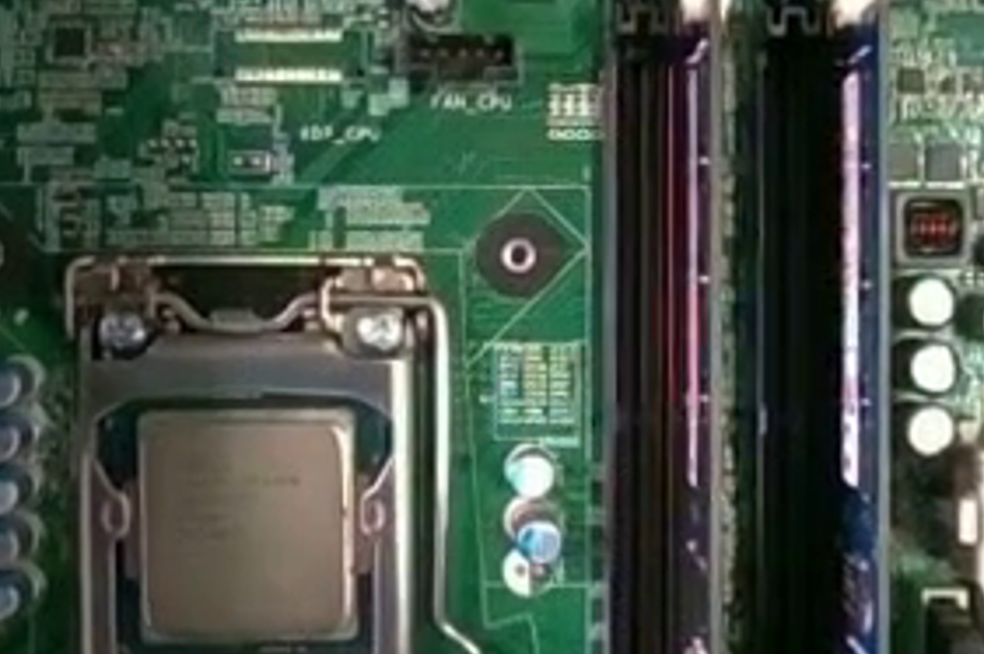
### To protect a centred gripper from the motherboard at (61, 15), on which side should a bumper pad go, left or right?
Left

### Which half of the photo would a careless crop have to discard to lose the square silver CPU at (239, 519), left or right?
Left

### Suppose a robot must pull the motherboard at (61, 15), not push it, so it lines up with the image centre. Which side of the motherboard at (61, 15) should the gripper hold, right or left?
Right

